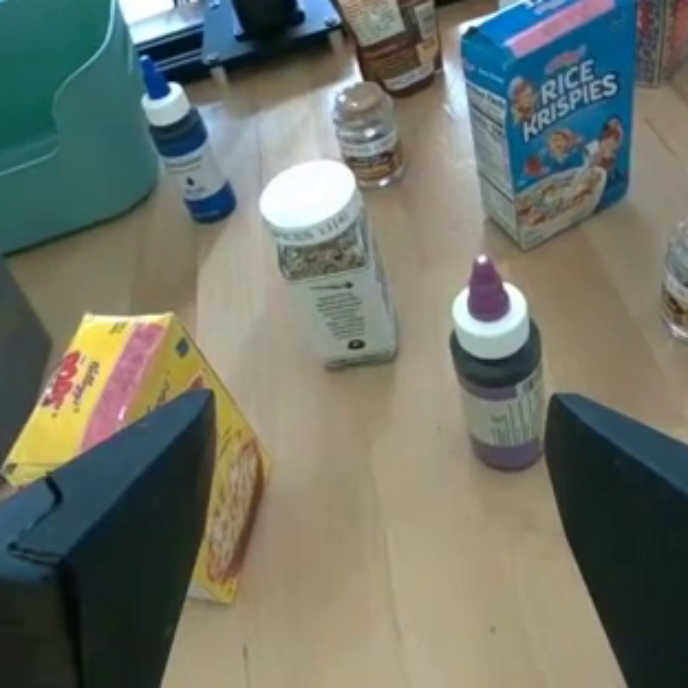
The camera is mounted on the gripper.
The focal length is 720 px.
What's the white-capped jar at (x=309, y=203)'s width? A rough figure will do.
4 cm
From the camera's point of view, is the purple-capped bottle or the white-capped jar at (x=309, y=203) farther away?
the white-capped jar
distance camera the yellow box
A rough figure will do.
26 cm
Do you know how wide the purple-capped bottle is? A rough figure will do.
3 cm
